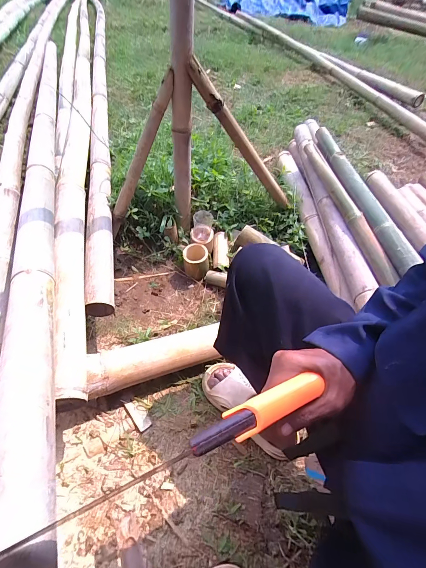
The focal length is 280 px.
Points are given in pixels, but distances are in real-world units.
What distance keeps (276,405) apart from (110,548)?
492mm

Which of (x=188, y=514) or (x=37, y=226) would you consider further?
(x=37, y=226)

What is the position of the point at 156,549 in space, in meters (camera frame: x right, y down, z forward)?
(-0.105, 0.488, 0.515)

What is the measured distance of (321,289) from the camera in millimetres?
448

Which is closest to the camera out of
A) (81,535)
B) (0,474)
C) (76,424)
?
(0,474)

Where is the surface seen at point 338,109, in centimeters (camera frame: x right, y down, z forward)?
(72.0, -99.8, 160.4)

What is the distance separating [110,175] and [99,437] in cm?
83.2

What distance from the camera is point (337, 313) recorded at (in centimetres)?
43.9

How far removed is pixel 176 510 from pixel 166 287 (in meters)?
0.575

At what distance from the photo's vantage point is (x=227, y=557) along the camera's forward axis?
0.522m

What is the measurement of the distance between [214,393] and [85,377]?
0.959 feet

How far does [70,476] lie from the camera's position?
557mm

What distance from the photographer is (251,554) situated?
526 millimetres

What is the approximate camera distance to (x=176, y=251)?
931 mm

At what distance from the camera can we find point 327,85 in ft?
5.717

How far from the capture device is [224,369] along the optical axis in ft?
2.393

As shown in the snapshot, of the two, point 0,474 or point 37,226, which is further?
point 37,226

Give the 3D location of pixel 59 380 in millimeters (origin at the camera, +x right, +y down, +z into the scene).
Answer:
(-295, 186, 538)

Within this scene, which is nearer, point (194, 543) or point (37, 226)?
point (194, 543)

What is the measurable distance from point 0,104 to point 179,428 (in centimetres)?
164.6

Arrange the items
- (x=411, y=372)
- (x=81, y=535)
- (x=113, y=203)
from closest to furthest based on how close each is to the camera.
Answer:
(x=411, y=372) → (x=81, y=535) → (x=113, y=203)

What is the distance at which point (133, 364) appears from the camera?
24.60 inches

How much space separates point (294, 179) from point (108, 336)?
2.806 ft
